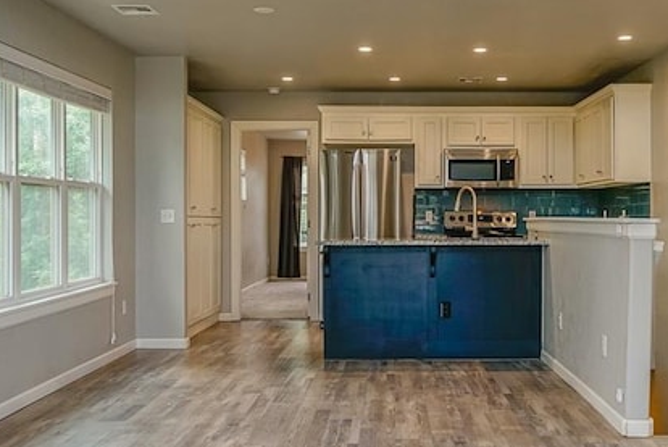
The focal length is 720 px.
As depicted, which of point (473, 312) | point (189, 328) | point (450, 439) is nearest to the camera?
point (450, 439)

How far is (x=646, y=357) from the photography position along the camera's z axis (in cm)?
349

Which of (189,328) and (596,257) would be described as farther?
(189,328)

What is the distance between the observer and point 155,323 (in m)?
6.27

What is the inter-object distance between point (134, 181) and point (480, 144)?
3.35 metres

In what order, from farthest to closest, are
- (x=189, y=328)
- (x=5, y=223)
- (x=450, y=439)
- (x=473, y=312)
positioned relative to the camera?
(x=189, y=328) → (x=473, y=312) → (x=5, y=223) → (x=450, y=439)

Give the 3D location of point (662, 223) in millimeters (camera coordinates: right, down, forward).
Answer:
(2664, 1, 5605)

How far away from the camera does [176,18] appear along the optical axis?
4938mm

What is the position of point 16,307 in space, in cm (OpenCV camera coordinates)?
(-183, 49, 434)

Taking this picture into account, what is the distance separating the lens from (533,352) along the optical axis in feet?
17.7

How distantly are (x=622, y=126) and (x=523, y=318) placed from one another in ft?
6.30

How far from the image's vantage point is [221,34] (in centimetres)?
534

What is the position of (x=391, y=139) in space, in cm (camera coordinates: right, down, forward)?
(59, -86, 726)

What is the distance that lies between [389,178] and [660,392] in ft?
10.7

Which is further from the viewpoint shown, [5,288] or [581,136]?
[581,136]

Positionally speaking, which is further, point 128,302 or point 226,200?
point 226,200

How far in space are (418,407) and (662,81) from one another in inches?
138

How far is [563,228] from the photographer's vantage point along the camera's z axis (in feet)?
15.7

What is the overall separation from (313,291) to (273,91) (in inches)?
86.1

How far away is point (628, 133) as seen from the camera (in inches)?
233

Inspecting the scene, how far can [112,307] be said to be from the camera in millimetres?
5742

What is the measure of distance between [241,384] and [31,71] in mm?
2361

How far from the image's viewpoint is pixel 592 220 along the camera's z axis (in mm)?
4053
